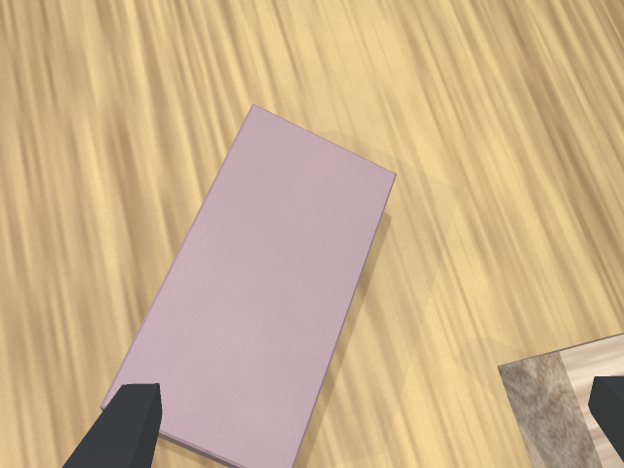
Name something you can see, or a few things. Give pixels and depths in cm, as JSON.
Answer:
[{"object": "block", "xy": [258, 294], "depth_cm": 16.2}]

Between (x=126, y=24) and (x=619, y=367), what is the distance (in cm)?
19.7

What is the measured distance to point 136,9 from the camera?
8.39 inches

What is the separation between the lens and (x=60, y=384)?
0.539 ft

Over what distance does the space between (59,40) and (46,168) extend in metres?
0.049

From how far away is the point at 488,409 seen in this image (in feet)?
0.656

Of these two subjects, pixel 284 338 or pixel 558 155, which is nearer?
pixel 284 338

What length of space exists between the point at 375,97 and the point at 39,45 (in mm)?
122

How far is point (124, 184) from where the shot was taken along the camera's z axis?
0.190m

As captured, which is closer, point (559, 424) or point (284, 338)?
point (284, 338)

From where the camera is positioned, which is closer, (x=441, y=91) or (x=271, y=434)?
(x=271, y=434)

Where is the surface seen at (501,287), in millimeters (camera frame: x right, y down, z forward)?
(68, 19, 218)

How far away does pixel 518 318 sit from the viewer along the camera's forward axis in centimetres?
21.5

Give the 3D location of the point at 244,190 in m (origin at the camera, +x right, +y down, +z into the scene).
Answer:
(-0.020, -0.013, 0.171)

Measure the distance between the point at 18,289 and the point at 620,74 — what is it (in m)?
0.261

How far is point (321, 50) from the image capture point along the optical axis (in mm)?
231

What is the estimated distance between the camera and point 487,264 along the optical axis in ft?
0.719

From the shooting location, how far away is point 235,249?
0.165 metres
